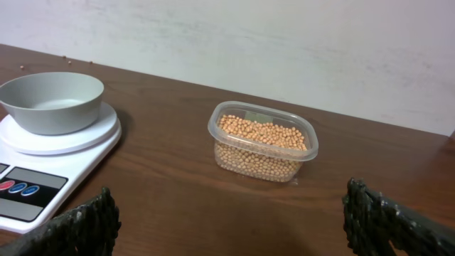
Q: Could you work out how far sideways the hand must move to line up with the white bowl @ <52, 101>? Use a full sentence.
A: In the left-right direction, the white bowl @ <52, 101> is displaced from the claw by 26.8 centimeters left.
Q: How far should I advance the hand so its fingertips are level with the white scale @ <28, 180>? Use a full sentence.
A: The along-axis distance from the fingertips to the white scale @ <28, 180> works out to 13.5 centimeters.
Q: How far should the hand move laterally to line up with the white scale @ <28, 180>? Use a full sentence.
A: With respect to the gripper tips, the lateral displacement of the white scale @ <28, 180> is 22.2 centimeters left.
Q: Along the approach axis only, how far from the fingertips to the white bowl @ <52, 101>? Use a full sentence.
A: Along the gripper's pointing direction, the white bowl @ <52, 101> lies ahead of the fingertips by 26.2 centimeters.
